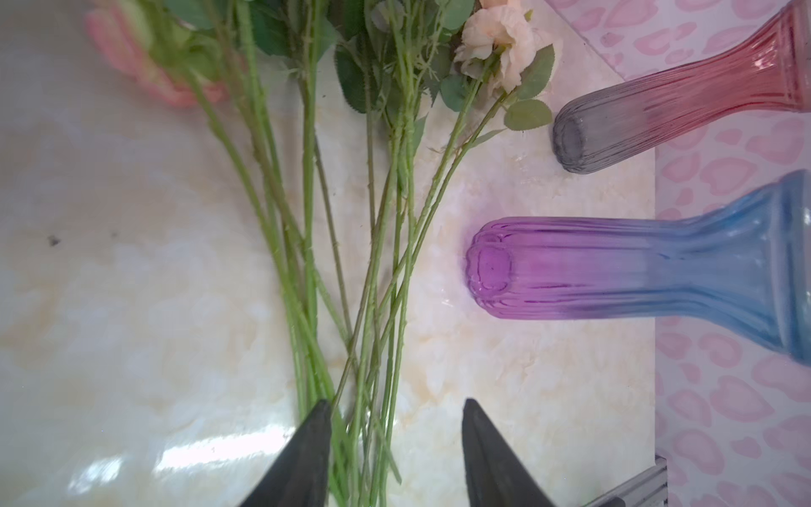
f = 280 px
In the hand cam, gripper up or down to aim squarely at the pink bloom seen at [108, 27]?
=> Up
Quick one: fingertip distance to the vase seen at [716, 266] (mm)?
=> 206 mm
Which way should I jog the tool to line it up with the pink bloom seen at [108, 27], left or right?
=> Left
Along the tool's pointing axis, how far past the tip is the pink bloom seen at [108, 27] (mm)?
=> 122 mm
